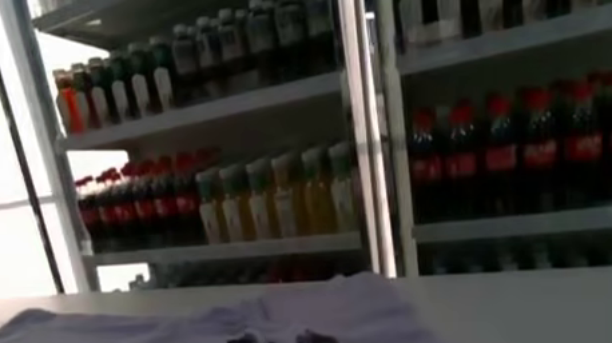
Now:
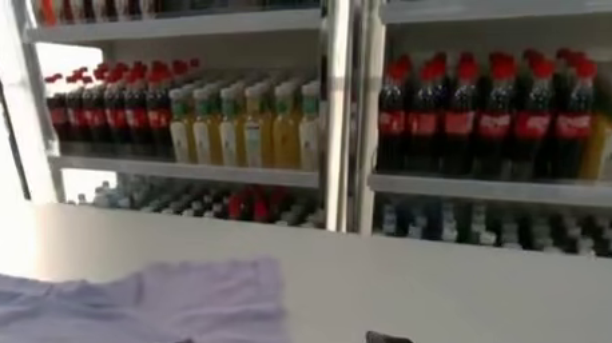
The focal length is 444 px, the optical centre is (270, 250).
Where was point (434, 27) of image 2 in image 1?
[450, 76]
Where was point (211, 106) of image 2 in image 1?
[238, 182]
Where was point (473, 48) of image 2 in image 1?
[496, 89]
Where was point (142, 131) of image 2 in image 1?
[172, 218]
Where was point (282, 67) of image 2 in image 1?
[303, 139]
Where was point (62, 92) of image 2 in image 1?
[92, 193]
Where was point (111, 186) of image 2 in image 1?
[145, 278]
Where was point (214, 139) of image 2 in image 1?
[245, 214]
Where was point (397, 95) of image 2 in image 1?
[429, 141]
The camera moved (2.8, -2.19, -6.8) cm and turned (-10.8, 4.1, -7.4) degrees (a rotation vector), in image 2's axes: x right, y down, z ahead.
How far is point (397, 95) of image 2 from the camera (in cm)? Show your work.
Match in image 1: (429, 141)
Lens distortion: small
Corrected for the turn = (429, 141) rotated by (10.8, -4.1, 7.4) degrees = (421, 72)
Disparity in x = 421 − 397 = 24 px
Pixels from centre = 421 − 270 = 151 px
Depth = (focal length × move right − pixels from centre × move ahead) ÷ disparity = (444 × 2.8 − 151 × (-6.8)) ÷ 24 = (1243.2 − (-1026.8)) ÷ 24 = 2270 ÷ 24 = 94.6 cm
